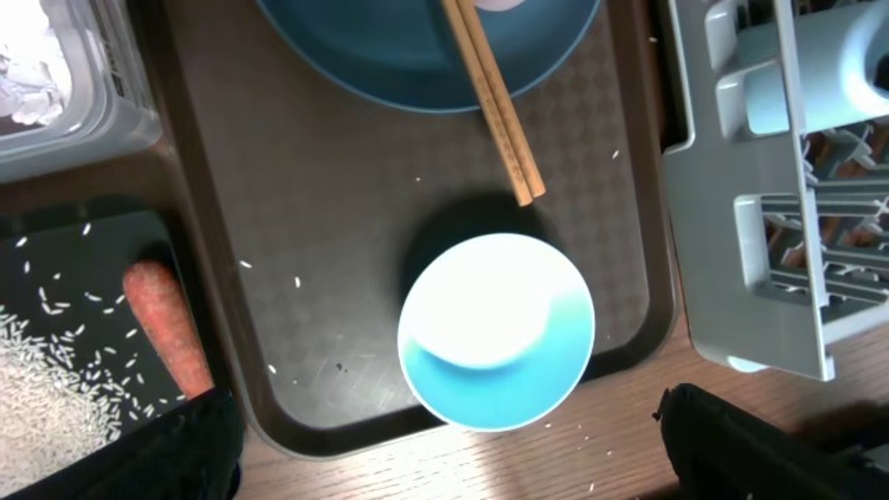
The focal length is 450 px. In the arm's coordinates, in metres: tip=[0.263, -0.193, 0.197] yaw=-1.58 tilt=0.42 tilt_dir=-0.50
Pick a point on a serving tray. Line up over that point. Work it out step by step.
Serving tray: at (347, 250)
Going straight down, the gripper lands at: (381, 274)
Offset right in the image ≈ -0.022 m
Offset up in the image ≈ 0.016 m
Image right, in the arm's axes = (cos(yaw), sin(yaw)) = (cos(-1.58), sin(-1.58)) = (-0.009, -1.000)
Image up, in the arm's axes = (-sin(yaw), cos(yaw)) = (1.000, -0.009)
Move = offset right · image right + offset up · image up = -0.022 · (-0.009, -1.000) + 0.016 · (1.000, -0.009) = (0.016, 0.022) m
Goal = tip + move = (0.263, -0.193) + (0.016, 0.022) = (0.279, -0.171) m
Length of the move = √(0.016² + 0.022²) = 0.027 m
Lined up before the move (within 0.02 m)? 0.027 ≥ 0.02, so no
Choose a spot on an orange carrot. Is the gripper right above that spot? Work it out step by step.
Orange carrot: at (165, 327)
Going straight down, the gripper lands at: (381, 274)
Offset right in the image ≈ -0.122 m
Offset up in the image ≈ -0.025 m
Image right, in the arm's axes = (cos(yaw), sin(yaw)) = (cos(-1.58), sin(-1.58)) = (-0.009, -1.000)
Image up, in the arm's axes = (-sin(yaw), cos(yaw)) = (1.000, -0.009)
Move = offset right · image right + offset up · image up = -0.122 · (-0.009, -1.000) + (-0.025) · (1.000, -0.009) = (-0.024, 0.122) m
Goal = tip + move = (0.263, -0.193) + (-0.024, 0.122) = (0.239, -0.071) m
Length of the move = √((-0.024)² + 0.122²) = 0.124 m
Lined up (within 0.02 m)? 0.124 ≥ 0.02, so no
